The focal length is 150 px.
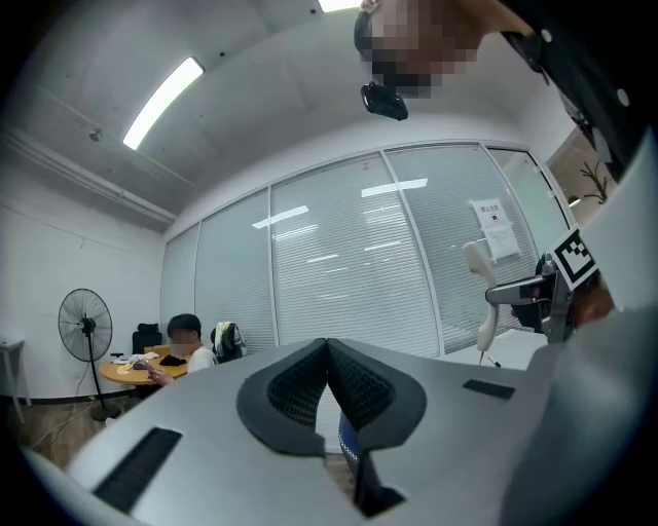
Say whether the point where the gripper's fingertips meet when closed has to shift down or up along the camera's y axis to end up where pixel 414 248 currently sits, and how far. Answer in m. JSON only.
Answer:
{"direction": "up", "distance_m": 0.153}

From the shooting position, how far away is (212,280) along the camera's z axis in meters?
1.315

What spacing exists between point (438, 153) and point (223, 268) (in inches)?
85.53

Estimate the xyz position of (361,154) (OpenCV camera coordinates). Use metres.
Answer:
(0.307, -0.924, 1.137)

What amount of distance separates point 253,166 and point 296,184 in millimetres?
714

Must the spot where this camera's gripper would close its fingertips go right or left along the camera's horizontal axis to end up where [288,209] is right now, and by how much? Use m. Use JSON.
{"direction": "left", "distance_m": 0.312}

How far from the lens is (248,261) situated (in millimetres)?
1229

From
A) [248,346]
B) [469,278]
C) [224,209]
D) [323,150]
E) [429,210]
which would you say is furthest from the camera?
[224,209]

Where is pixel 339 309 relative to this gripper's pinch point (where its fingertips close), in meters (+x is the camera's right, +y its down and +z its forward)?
(0.085, 0.239, 0.846)

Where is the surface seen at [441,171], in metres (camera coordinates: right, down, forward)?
(0.920, -0.733, 0.949)

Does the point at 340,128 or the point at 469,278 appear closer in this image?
the point at 469,278

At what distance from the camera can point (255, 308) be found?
111.9cm

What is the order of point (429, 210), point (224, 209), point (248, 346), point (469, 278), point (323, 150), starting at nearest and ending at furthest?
point (469, 278)
point (429, 210)
point (248, 346)
point (323, 150)
point (224, 209)

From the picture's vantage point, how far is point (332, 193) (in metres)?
1.151

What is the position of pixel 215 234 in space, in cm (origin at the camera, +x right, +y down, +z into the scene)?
(-116.5, -30.8, 144.1)

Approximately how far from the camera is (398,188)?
39.90 inches

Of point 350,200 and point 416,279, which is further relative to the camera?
point 350,200

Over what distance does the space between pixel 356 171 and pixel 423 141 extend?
0.691 metres

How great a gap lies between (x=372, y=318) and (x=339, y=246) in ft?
1.699

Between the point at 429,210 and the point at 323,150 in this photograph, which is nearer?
the point at 429,210

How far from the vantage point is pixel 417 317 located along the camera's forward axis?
819 mm

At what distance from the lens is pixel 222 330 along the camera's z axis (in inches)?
32.84

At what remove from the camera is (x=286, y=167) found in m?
1.347

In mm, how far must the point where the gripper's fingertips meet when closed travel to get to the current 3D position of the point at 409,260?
952

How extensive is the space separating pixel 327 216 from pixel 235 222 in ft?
3.052

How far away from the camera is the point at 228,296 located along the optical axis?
4.001 feet

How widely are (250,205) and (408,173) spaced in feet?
4.663
